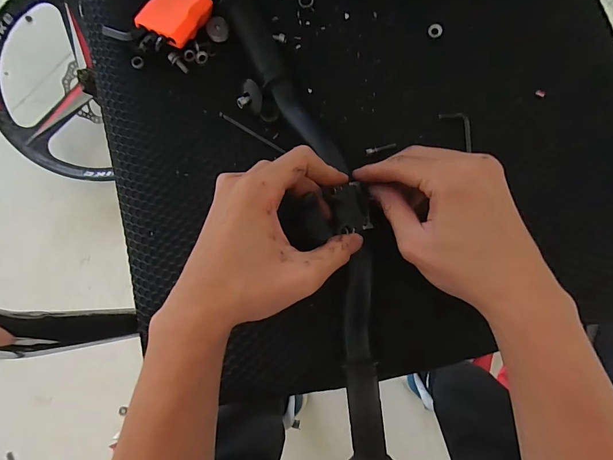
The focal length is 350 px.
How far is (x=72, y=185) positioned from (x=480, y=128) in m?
0.881

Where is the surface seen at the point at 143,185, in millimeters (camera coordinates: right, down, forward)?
(-147, -40, 310)

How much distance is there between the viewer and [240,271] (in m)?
0.198

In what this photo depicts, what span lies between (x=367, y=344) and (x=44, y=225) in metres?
0.830

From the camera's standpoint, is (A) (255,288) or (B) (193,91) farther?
(B) (193,91)

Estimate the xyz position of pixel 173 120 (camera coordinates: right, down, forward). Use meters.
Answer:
(-0.122, -0.100, 0.314)

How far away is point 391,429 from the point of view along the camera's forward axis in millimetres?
759

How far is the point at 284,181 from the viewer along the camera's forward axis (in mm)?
215

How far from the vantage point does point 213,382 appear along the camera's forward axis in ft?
0.680

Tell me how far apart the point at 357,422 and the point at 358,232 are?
15.1cm

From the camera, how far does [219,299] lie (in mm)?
195

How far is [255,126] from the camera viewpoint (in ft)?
1.014

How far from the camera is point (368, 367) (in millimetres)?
277

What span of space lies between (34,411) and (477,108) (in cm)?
105.0

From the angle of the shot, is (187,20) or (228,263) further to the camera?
(187,20)

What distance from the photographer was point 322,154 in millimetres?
272

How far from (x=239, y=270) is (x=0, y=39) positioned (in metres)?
0.869

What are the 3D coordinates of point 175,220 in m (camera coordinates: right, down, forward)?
(-0.116, -0.008, 0.306)

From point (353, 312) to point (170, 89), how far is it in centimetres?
25.7

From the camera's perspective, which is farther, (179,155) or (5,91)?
(5,91)

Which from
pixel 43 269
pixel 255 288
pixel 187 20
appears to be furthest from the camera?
pixel 43 269

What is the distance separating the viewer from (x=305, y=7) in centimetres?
31.7

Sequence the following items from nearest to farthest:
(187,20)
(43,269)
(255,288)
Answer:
(255,288), (187,20), (43,269)
